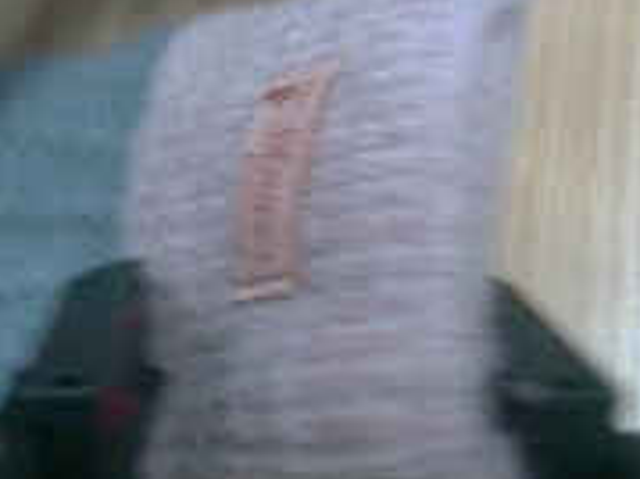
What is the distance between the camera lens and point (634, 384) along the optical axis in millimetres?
114

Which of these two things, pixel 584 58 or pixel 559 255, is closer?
pixel 559 255

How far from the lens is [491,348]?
84 mm

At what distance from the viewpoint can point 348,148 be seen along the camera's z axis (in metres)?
0.096

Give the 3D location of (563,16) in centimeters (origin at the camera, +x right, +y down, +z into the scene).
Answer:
(4.4, -4.1, 15.5)

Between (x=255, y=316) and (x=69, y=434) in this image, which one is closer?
(x=69, y=434)

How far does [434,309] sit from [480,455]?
0.016m

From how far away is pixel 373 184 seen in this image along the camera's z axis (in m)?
0.093

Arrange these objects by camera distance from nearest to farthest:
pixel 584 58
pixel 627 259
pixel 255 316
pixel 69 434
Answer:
pixel 69 434, pixel 255 316, pixel 627 259, pixel 584 58

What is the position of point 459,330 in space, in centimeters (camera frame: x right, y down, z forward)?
(1.4, 1.0, 8.3)

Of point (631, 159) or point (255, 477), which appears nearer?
point (255, 477)

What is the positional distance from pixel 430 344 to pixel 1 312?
0.072 metres

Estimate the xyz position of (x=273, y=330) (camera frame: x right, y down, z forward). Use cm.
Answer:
(-0.6, 1.1, 9.0)

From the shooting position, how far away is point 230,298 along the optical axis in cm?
9.5

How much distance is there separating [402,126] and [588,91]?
62 millimetres

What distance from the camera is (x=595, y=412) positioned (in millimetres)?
75

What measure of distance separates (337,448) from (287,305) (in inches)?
0.70

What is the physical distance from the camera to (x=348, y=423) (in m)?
0.082

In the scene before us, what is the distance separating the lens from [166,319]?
98 millimetres

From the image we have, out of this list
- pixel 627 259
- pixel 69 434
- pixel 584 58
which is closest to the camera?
pixel 69 434

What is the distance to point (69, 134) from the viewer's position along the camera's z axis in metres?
0.143

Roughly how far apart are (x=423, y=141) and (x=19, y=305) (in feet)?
0.224
